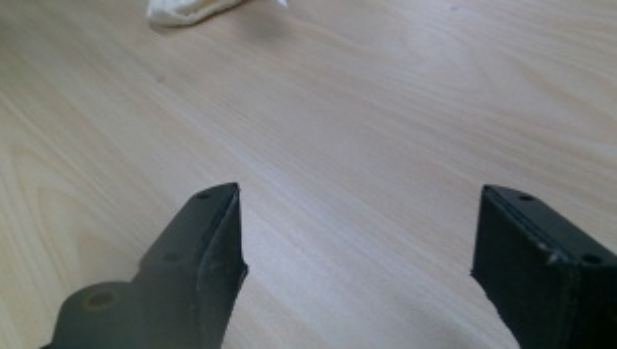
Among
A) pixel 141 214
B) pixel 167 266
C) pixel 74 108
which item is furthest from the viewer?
pixel 74 108

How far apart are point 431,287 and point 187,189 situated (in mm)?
108

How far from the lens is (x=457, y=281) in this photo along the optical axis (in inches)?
5.57

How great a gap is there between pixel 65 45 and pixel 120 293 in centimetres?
27.1

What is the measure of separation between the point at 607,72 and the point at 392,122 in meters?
0.093

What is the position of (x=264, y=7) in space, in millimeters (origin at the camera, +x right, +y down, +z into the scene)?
(-26, -100, 268)

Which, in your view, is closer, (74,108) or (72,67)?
(74,108)

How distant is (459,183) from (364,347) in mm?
71

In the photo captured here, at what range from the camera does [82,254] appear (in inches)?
7.02

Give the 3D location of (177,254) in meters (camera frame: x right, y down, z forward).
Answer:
(-0.021, 0.013, 0.072)

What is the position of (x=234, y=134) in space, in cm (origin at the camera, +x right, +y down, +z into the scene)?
(-3.4, -1.8, 20.4)

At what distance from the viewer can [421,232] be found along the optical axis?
15.5 centimetres

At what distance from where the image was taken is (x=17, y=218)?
0.652ft

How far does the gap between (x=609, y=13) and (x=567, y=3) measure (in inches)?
0.78

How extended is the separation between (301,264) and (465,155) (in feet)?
0.253

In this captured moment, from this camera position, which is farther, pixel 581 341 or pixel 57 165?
pixel 57 165

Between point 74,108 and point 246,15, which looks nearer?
point 74,108

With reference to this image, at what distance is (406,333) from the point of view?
13.4 cm

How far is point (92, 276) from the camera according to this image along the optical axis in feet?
0.560

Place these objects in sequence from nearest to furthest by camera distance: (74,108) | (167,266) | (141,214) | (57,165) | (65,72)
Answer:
(167,266) < (141,214) < (57,165) < (74,108) < (65,72)

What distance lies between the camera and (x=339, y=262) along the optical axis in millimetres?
154

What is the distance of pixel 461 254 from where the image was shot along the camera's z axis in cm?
14.7

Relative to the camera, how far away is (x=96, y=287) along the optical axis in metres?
0.070
